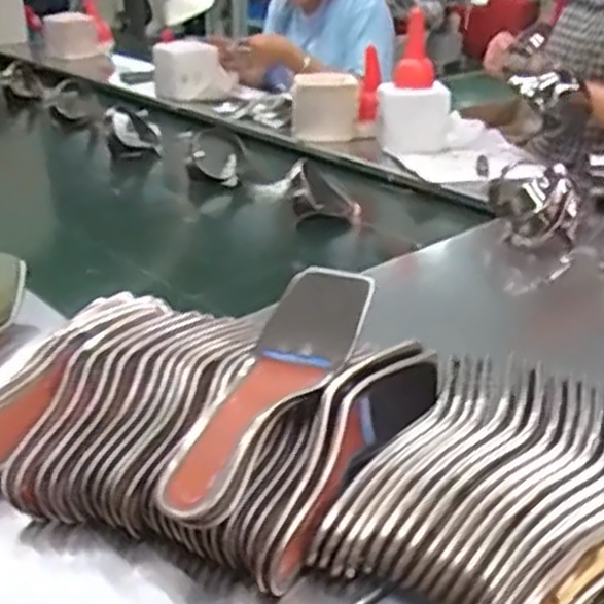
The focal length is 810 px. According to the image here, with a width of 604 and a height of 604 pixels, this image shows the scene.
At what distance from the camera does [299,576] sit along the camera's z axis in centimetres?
54.9

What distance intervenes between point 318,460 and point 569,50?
113.6 cm

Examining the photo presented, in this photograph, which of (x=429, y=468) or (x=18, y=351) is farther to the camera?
(x=18, y=351)

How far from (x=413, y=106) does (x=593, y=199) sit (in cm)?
36.3

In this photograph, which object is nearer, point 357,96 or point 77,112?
point 357,96

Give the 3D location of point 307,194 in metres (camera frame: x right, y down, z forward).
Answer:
(0.008, -0.156, 1.203)

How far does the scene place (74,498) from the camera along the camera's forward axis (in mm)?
595

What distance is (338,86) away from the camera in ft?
4.785

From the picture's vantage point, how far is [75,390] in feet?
2.165

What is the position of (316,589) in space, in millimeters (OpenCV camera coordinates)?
(10, 197, 550)

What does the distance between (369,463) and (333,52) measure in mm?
1340

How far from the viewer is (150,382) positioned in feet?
2.200

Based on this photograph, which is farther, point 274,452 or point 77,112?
point 77,112

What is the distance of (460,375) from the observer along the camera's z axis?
0.640 m

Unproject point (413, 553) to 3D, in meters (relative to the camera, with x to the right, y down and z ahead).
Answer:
(0.073, 0.164, 0.524)

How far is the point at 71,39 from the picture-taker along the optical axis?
6.858ft

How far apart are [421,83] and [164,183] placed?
0.536m

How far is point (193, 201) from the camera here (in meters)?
1.391

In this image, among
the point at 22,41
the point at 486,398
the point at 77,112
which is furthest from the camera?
the point at 22,41

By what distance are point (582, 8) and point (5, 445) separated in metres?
1.251

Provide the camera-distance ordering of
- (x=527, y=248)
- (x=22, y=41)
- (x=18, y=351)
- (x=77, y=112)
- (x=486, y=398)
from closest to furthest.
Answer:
(x=486, y=398), (x=18, y=351), (x=527, y=248), (x=77, y=112), (x=22, y=41)

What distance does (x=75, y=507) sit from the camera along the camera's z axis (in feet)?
1.959

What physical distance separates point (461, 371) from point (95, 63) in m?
1.806
